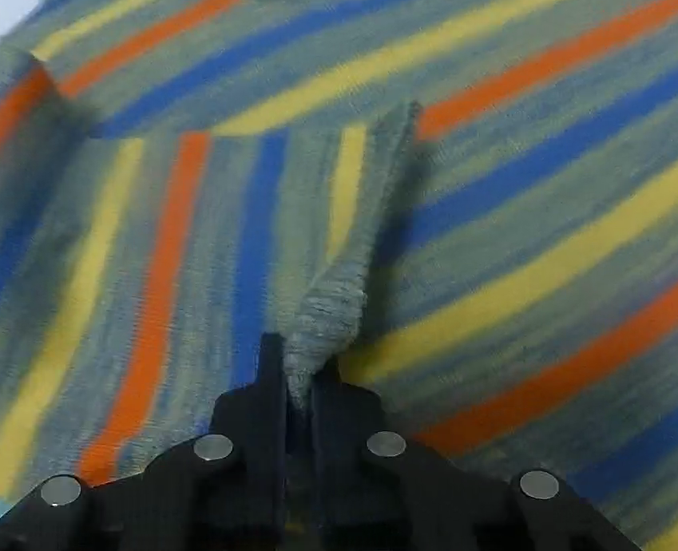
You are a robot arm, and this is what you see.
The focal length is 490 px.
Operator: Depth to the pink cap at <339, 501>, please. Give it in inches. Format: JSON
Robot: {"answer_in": null}
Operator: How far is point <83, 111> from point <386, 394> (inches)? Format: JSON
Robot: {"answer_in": 5.6}
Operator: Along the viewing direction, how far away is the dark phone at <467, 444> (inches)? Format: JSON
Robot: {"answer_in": null}
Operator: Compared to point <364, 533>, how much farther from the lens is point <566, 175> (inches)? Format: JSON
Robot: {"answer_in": 2.0}
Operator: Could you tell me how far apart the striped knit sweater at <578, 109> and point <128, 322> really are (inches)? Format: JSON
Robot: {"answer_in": 5.6}
